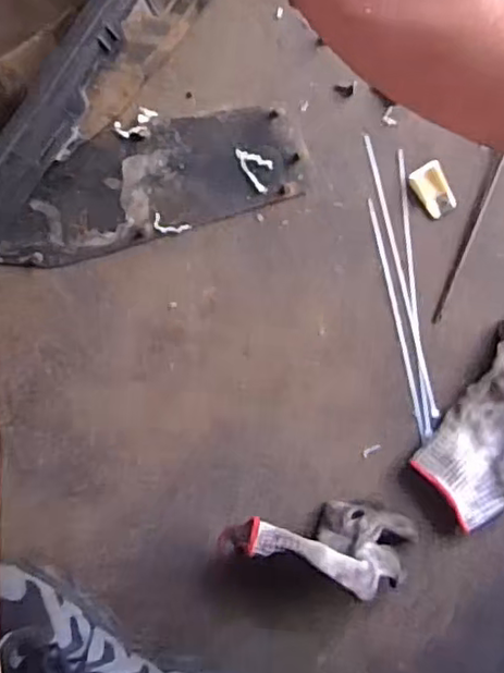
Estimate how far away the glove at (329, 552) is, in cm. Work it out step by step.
Edge pixels: (234, 525), (397, 586)
Actual size ≈ 14.5 cm
Size in pixels = √((397 - 234)² + (586 - 525)²) = 174 px
Focal length ≈ 680 px
Depth = focal length × actual size / size in pixels = 680 × 14.5 / 174 = 56.7 cm
